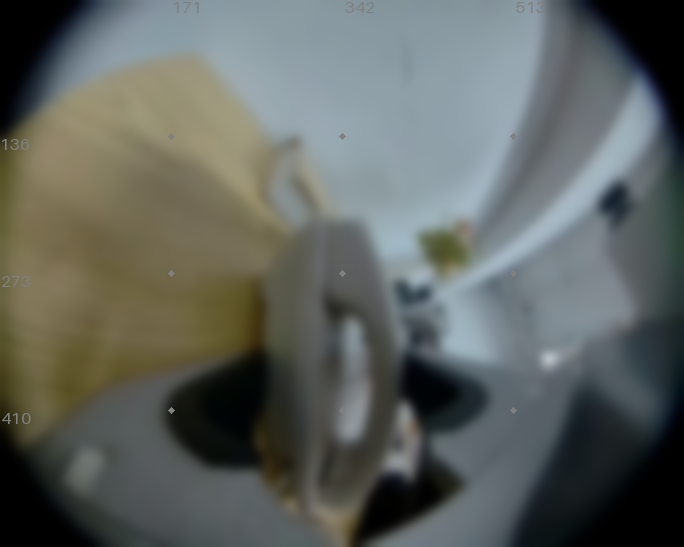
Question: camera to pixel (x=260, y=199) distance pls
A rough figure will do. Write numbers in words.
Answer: six inches

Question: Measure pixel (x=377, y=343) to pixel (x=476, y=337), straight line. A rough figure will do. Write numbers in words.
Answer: one hundred forty-eight inches

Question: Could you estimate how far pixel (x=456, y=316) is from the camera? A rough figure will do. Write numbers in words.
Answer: one hundred six inches

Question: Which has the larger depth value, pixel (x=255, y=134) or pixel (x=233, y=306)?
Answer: pixel (x=255, y=134)

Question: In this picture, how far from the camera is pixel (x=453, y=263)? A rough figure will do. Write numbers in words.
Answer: fourteen inches

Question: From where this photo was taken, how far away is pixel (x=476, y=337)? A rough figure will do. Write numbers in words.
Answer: ninety-eight inches

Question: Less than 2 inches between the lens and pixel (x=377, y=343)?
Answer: nope

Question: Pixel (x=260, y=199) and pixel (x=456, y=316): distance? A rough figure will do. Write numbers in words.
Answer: one hundred forty-one inches

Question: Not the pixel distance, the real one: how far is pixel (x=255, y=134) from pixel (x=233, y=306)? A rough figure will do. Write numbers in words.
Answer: nine inches

